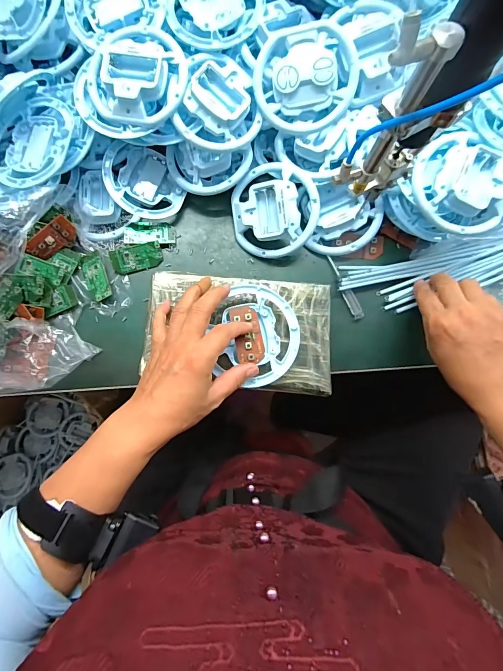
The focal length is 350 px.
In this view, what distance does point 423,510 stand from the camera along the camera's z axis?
0.522m

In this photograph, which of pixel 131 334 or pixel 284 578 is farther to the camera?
pixel 131 334

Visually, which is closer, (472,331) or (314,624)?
(314,624)

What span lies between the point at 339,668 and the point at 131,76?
48.4cm

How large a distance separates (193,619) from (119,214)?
388 millimetres

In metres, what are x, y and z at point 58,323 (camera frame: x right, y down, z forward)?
(-0.229, -0.016, 0.397)

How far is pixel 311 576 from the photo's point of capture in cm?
23.6

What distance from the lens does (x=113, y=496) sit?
298 mm

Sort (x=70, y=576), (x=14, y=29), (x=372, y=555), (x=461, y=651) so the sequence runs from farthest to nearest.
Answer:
(x=14, y=29)
(x=70, y=576)
(x=372, y=555)
(x=461, y=651)

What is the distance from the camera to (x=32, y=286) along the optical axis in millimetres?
369

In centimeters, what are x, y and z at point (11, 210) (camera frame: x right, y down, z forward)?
(-23.6, -12.4, 31.7)

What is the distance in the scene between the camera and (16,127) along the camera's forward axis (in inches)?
14.04

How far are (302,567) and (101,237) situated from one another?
379 millimetres

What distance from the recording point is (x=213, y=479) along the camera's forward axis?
0.411 meters

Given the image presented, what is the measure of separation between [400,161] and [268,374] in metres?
0.226

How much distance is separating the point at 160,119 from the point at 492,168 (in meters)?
0.337

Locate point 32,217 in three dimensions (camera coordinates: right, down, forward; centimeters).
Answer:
(-21.7, -11.8, 32.2)

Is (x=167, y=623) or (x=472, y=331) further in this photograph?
(x=472, y=331)

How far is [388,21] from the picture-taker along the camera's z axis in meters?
0.350

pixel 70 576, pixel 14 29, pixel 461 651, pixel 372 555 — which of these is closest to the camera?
pixel 461 651

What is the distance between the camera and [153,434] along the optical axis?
30.1 cm

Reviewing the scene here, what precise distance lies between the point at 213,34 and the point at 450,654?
1.703 ft

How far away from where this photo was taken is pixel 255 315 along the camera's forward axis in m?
0.379
